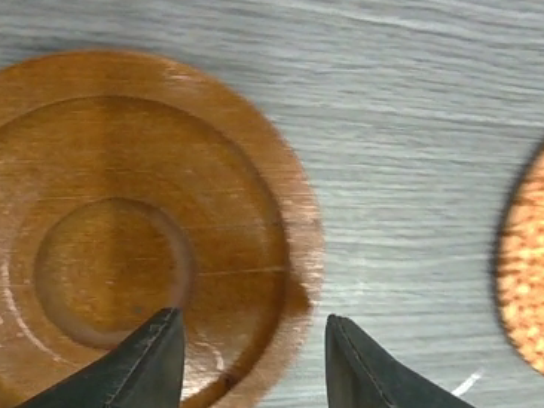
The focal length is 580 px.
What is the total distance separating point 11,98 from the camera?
134 mm

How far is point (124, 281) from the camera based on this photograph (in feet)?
0.49

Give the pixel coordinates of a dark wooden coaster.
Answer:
[89,232]

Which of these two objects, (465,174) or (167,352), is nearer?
(167,352)

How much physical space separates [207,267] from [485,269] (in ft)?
0.30

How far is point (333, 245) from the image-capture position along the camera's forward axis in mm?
170

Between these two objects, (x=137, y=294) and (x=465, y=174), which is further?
(x=465, y=174)

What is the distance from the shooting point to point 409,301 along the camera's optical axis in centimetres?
18.1

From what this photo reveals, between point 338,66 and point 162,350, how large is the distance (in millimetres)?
90

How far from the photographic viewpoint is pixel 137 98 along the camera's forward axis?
14.1cm

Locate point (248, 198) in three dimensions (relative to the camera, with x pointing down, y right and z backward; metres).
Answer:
(-0.001, -0.006, -0.152)

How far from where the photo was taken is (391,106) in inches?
6.55

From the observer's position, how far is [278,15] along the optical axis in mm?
153

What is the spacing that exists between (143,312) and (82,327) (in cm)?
1.6

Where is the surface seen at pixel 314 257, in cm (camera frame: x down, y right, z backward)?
(1.5, 1.2, -16.1)

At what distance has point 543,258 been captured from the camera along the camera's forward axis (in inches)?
7.26

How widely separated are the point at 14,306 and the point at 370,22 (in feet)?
0.39

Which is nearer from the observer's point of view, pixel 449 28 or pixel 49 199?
pixel 49 199
